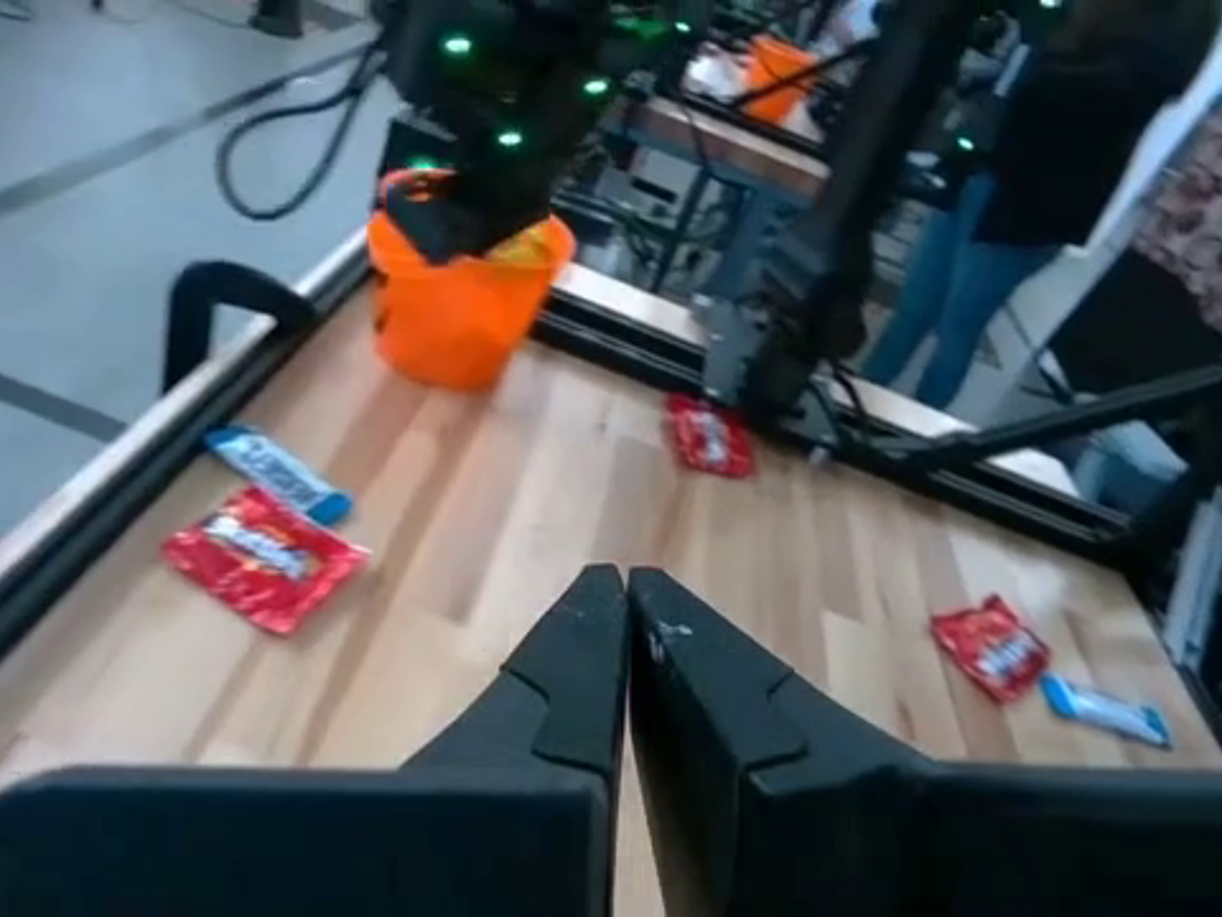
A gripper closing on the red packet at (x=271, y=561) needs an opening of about 77 mm.
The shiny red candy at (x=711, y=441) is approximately 76 mm in width.
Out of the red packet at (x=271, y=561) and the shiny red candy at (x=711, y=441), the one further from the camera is the shiny red candy.
